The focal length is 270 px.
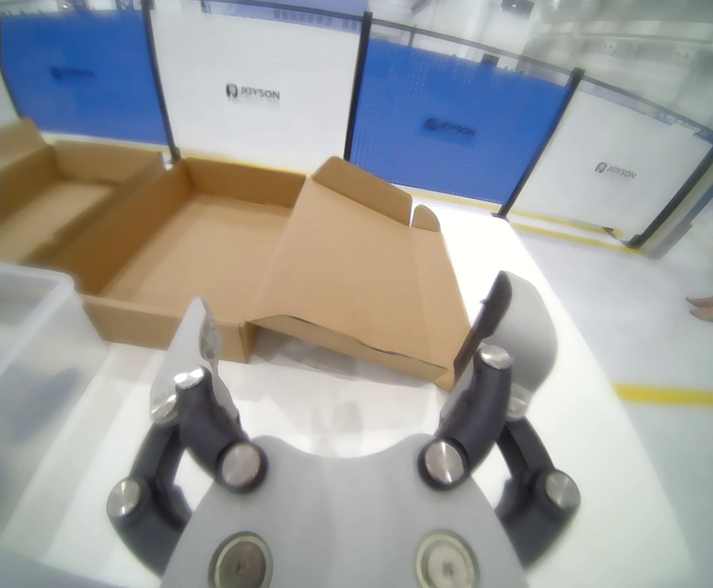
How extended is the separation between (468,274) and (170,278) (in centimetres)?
44.7

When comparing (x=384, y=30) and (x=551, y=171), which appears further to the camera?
(x=551, y=171)

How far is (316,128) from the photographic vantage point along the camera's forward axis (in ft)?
6.835

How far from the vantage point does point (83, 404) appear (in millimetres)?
230

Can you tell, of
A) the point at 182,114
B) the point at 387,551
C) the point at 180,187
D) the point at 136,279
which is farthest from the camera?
the point at 182,114

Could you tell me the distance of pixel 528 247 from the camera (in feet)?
7.418

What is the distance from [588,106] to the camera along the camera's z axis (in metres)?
1.869

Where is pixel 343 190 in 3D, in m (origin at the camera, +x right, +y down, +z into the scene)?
(-0.008, -0.165, 0.463)

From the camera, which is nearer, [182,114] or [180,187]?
[180,187]

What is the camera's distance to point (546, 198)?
2433mm

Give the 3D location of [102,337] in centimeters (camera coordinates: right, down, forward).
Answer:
(-25.8, 5.5, 27.0)

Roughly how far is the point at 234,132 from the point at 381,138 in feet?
3.922

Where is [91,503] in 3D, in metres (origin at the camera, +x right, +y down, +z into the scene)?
(-0.197, 0.167, 0.184)

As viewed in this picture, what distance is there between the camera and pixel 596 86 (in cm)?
177.1

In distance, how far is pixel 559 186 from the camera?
7.695ft

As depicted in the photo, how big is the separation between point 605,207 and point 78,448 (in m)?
3.678

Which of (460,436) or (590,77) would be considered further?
(590,77)

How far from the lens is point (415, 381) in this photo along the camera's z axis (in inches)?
11.60

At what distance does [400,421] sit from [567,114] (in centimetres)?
276.7

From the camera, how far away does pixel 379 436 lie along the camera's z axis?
0.821ft

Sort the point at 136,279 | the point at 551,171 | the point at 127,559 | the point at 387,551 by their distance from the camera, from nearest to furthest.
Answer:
the point at 387,551
the point at 127,559
the point at 136,279
the point at 551,171

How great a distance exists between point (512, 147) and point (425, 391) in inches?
99.06

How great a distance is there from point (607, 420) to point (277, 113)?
243.9 cm
